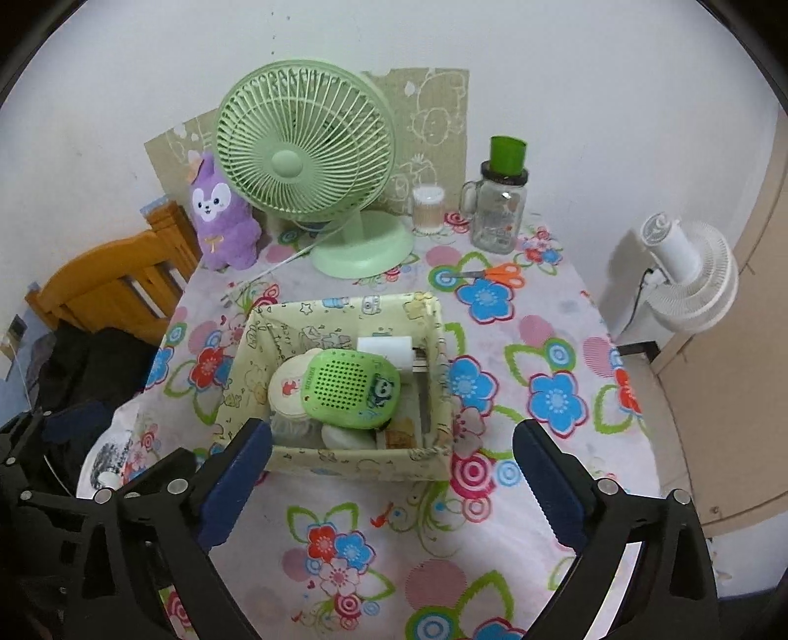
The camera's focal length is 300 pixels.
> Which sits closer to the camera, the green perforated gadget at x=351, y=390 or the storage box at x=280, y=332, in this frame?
green perforated gadget
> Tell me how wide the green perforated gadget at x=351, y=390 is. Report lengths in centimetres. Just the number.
9.3
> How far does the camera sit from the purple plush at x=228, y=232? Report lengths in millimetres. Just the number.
443
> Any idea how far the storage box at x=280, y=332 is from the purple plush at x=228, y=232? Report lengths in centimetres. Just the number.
26.1
